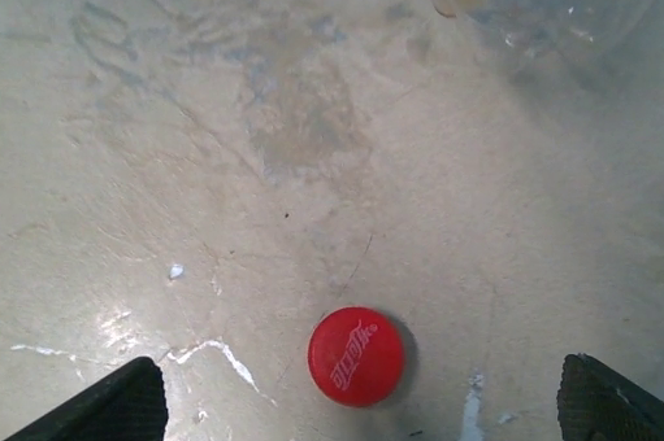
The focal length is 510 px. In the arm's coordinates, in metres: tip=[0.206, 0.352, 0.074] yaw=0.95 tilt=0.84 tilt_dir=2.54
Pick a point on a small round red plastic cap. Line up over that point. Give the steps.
Small round red plastic cap: pixel (356, 357)
Going straight down, the gripper lands at: (368, 391)
Error right in the picture ~ -0.003 m
Error up in the picture ~ 0.010 m
Picture right, in the arm's axes = (cos(yaw), sin(yaw)) = (cos(0.95), sin(0.95)) = (0.582, 0.813)
Picture up, in the arm's axes = (-sin(yaw), cos(yaw)) = (-0.813, 0.582)
Move = error right * picture right + error up * picture up = -0.003 * (0.582, 0.813) + 0.010 * (-0.813, 0.582) = (-0.010, 0.003) m
Target = tip + move = (0.206, 0.352) + (-0.010, 0.003) = (0.196, 0.355) m
Distance to move = sqrt((-0.010)**2 + 0.003**2) = 0.010 m
Already lined up (within 0.02 m)? 0.010 < 0.02, so yes
